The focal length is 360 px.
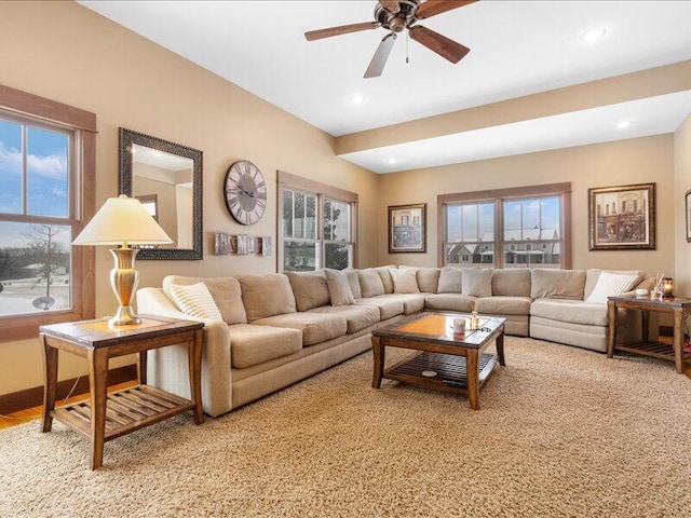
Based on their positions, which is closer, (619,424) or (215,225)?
(619,424)

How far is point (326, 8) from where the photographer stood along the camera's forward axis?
2.84 meters

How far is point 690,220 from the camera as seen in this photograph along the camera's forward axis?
13.4ft

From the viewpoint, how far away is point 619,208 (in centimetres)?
509

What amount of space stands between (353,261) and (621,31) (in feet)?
14.4

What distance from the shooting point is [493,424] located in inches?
87.4

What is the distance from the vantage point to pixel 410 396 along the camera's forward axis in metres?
2.66

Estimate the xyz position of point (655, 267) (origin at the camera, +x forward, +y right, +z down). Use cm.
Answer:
(488, 418, 11)

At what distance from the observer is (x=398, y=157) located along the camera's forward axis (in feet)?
19.4

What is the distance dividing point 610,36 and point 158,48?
4022mm

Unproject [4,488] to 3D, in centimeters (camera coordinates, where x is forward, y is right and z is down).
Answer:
(165, -155, 104)

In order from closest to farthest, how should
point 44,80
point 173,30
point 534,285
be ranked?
point 44,80 < point 173,30 < point 534,285

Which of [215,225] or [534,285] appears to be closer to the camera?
[215,225]

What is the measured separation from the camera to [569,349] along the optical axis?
4047mm

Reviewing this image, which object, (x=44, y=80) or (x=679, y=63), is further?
(x=679, y=63)

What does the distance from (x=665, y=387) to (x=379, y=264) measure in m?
4.64

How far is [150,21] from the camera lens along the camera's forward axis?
298cm

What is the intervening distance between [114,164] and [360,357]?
2.82m

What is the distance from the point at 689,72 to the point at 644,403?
10.6 ft

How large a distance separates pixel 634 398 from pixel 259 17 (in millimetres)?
4096

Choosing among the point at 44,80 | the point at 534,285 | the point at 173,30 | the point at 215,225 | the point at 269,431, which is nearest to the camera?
the point at 269,431

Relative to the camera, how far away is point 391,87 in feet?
13.8

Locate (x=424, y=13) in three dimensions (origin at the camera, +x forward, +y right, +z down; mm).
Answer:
(2291, 501, -1550)
